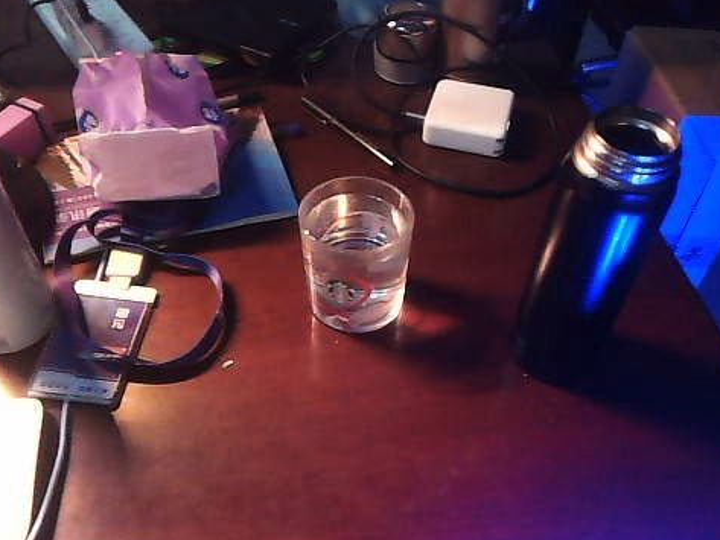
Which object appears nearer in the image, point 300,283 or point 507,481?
point 507,481

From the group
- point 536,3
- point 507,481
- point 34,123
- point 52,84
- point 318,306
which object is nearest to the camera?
point 507,481

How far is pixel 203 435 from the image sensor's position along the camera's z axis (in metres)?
0.456

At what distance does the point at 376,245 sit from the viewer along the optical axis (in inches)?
19.18

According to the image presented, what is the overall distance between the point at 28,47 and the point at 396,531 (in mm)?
650

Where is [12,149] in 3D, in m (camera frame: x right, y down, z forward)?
(-0.288, -0.099, 0.595)

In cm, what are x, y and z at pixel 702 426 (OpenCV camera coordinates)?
(23.6, 10.8, 46.6)

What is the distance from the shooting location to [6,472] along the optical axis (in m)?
0.430

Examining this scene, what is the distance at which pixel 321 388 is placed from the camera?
0.481 m

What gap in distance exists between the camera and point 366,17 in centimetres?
78.2

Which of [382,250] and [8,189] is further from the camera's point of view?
[8,189]

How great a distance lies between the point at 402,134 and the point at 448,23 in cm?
12.1

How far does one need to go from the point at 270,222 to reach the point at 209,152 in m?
0.078

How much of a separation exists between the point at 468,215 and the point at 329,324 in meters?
0.173

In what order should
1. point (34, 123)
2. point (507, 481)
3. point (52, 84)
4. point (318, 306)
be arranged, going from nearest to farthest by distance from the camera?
1. point (507, 481)
2. point (318, 306)
3. point (34, 123)
4. point (52, 84)

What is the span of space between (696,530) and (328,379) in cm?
25.6

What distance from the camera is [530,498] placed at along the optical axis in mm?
429

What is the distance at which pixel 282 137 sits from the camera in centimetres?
67.3

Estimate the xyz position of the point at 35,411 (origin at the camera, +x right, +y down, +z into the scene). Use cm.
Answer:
(-21.2, 9.3, 45.9)

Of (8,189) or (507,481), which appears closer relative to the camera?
(507,481)

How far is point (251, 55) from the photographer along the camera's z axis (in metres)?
0.719

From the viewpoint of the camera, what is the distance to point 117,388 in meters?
0.477

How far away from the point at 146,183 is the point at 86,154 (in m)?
0.048
